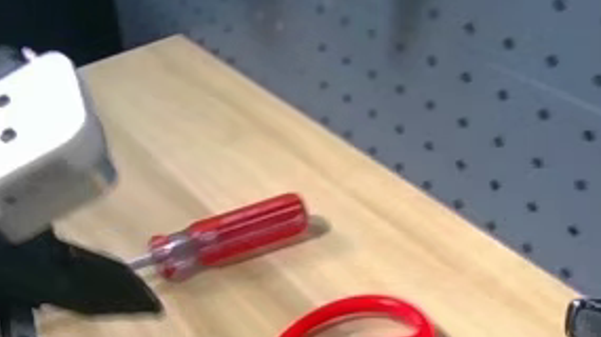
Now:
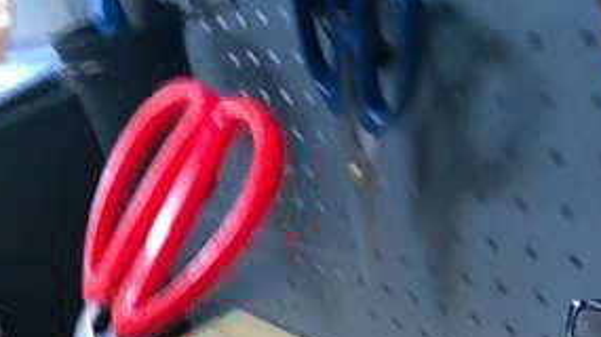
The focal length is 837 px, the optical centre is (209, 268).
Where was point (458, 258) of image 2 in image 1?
out of view
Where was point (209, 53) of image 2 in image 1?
out of view
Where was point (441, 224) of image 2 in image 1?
out of view
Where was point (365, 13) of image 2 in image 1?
out of view
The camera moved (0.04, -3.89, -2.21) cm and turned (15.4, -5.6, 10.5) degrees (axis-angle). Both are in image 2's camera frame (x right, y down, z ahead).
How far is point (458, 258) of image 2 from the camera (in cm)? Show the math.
Match in image 1: out of view, so can't triangulate
Depth by eye: about 41.5 cm
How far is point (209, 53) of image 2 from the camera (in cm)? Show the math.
Match in image 1: out of view, so can't triangulate
Depth by eye: about 54.0 cm
